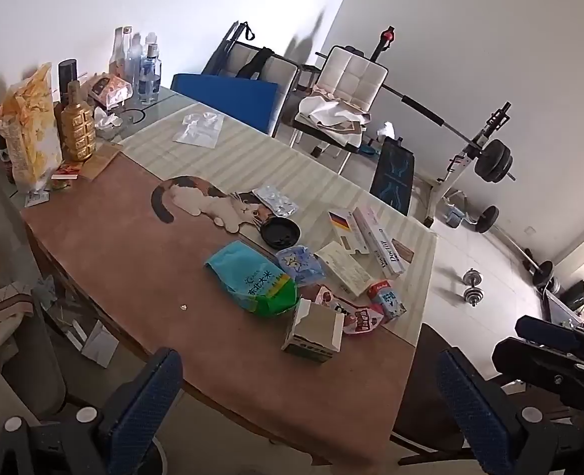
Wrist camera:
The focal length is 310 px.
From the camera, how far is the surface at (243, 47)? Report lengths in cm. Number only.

122.3

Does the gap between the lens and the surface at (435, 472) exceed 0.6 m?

Yes.

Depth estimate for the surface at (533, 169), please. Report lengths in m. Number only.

2.060

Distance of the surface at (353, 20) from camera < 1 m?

No.

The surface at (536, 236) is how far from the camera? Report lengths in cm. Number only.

240.9

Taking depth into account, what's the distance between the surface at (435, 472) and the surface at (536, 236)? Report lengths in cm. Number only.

255.9

